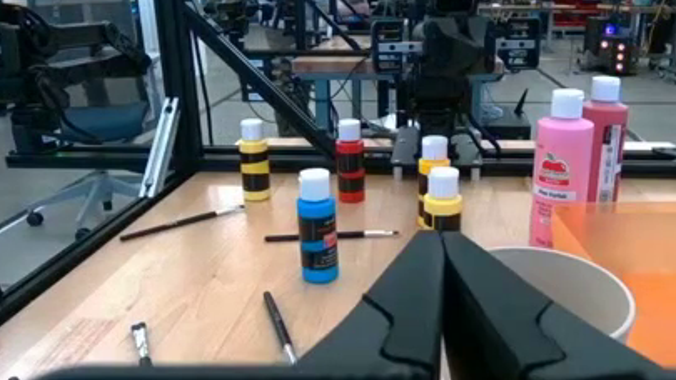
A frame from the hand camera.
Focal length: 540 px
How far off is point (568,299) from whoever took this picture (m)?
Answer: 0.264
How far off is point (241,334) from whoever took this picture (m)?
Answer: 0.431
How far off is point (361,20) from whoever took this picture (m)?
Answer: 2.698
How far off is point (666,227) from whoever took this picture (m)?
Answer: 0.476
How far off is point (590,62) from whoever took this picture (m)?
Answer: 4.851
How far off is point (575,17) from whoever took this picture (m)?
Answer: 4.876
